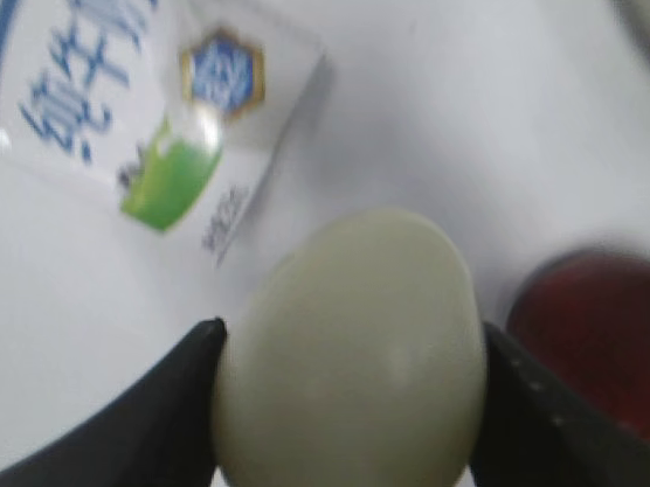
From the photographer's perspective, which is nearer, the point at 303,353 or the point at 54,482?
the point at 54,482

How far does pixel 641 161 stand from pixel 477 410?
0.160 meters

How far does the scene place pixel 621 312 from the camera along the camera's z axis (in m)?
0.189

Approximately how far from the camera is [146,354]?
8.83 inches

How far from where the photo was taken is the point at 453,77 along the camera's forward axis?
0.659ft

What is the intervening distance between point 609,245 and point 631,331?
0.052 metres

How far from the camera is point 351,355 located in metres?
0.091

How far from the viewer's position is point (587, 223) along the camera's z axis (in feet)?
0.728

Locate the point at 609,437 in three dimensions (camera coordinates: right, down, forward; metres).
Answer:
(0.038, 0.026, 0.079)

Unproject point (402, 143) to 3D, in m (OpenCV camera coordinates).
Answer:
(0.028, -0.037, 0.207)

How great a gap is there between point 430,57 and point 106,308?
0.491ft

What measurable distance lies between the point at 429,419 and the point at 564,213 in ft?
0.506

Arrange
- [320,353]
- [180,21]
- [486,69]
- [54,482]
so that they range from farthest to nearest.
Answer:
[486,69] > [180,21] > [320,353] > [54,482]

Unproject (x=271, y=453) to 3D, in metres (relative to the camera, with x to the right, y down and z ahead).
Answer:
(-0.008, 0.032, 0.090)

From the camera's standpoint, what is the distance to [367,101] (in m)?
0.201

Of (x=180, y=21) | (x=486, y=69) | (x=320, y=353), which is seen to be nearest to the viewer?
(x=320, y=353)

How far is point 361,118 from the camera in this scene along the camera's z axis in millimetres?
203

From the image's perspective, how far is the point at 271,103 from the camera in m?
0.168

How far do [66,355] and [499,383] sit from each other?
0.179 m

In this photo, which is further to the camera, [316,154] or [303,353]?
[316,154]

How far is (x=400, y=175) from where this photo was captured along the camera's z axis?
0.210 meters

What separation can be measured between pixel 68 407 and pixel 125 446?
0.173 metres

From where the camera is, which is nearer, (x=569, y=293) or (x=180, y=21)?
(x=180, y=21)
